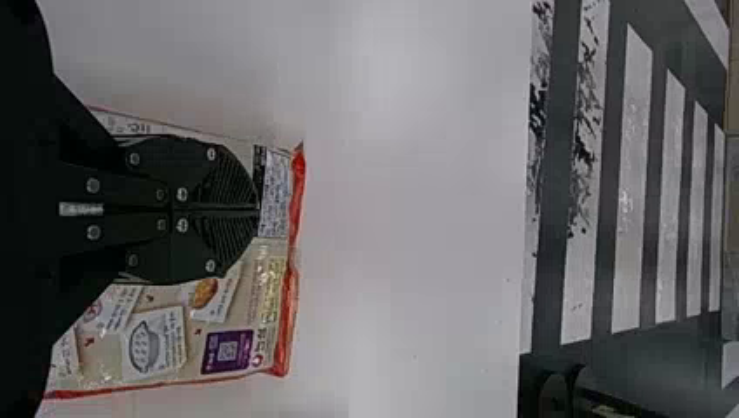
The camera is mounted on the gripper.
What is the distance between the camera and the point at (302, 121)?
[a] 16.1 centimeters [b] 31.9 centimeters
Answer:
b
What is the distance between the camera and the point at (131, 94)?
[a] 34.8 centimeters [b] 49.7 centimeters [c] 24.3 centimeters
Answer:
c
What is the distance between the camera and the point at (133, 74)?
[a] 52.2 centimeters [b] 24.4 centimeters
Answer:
b
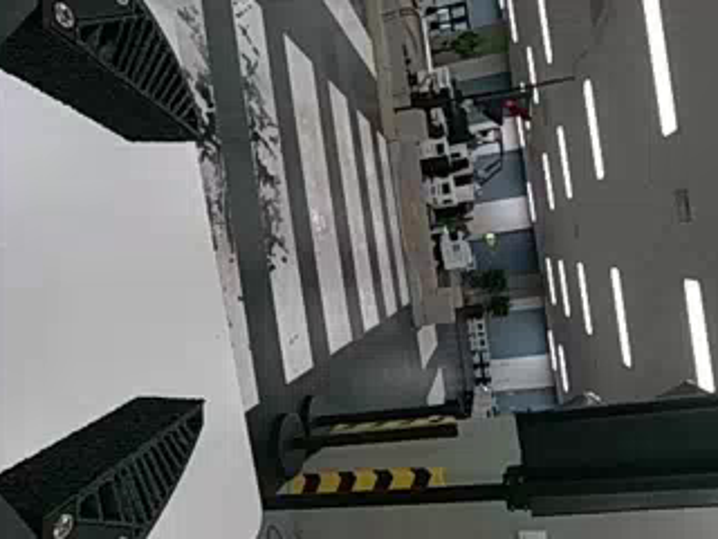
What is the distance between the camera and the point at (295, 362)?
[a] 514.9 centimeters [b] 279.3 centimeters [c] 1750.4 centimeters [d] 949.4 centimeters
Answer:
b
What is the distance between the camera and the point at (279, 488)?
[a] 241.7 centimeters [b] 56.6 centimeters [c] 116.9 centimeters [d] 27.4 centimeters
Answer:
a
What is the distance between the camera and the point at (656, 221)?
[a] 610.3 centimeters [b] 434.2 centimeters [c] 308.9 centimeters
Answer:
b
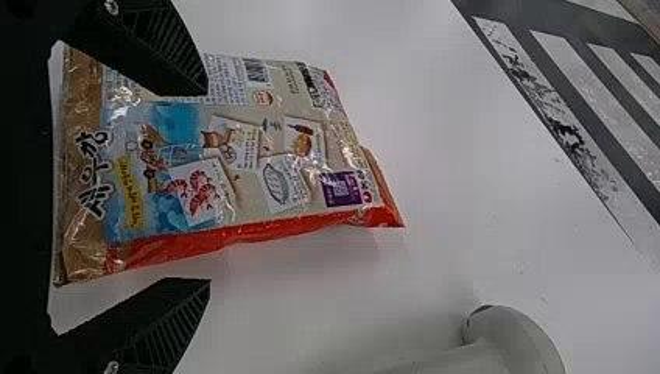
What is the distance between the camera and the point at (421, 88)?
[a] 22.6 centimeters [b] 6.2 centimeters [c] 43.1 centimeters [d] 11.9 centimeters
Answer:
c
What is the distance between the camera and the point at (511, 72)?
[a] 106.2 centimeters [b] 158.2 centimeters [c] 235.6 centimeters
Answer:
c
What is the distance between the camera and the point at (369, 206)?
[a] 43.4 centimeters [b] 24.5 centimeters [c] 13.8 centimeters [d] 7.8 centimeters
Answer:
b
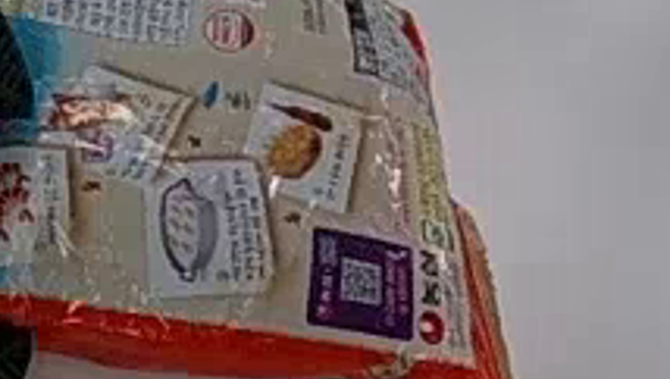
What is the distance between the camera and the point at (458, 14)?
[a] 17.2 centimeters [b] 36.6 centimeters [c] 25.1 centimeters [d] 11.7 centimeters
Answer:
b
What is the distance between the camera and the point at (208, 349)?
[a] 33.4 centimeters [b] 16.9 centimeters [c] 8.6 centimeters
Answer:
b
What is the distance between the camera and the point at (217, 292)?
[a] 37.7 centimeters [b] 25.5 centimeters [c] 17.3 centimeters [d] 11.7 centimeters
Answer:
c
